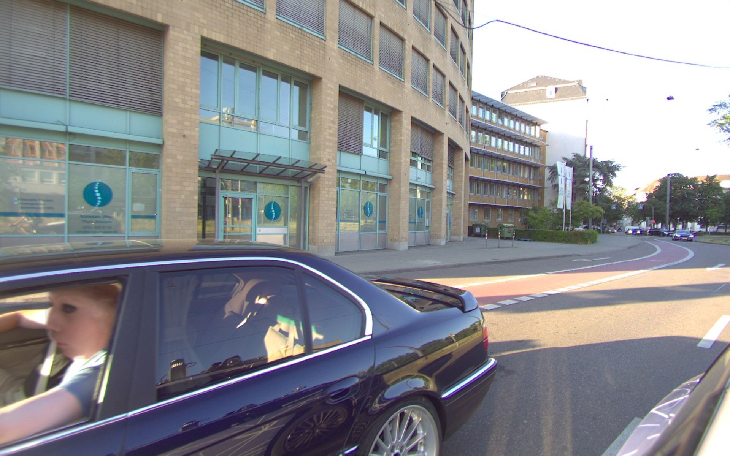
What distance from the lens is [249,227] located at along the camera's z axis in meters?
14.2

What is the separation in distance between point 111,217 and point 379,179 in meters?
11.5

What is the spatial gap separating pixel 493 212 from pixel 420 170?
30.0m

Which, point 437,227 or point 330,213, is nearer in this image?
point 330,213

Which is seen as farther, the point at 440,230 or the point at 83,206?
the point at 440,230

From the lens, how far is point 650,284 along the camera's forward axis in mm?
10497

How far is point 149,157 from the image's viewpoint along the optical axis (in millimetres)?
12795

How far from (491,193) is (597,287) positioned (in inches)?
1580

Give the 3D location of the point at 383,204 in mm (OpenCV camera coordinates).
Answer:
(1190, -953, 19360)

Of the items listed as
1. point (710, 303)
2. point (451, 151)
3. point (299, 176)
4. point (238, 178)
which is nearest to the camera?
point (710, 303)

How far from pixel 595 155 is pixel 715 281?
42.1 m

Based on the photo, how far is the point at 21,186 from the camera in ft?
31.8

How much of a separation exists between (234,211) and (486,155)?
132 ft

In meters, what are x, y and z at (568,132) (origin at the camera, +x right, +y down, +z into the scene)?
(32.12, -13.64, 58.28)

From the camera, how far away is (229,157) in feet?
38.2

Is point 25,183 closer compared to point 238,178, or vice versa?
point 25,183

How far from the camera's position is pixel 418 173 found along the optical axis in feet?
71.8

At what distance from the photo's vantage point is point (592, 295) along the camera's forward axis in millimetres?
8508

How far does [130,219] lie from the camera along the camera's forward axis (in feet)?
36.6

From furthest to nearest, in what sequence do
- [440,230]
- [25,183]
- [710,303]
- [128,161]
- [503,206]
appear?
[503,206], [440,230], [128,161], [25,183], [710,303]

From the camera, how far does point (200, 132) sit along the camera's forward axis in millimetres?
12317

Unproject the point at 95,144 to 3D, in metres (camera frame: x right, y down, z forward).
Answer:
(-7.40, -2.11, 10.54)

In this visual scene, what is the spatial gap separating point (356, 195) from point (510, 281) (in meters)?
8.44
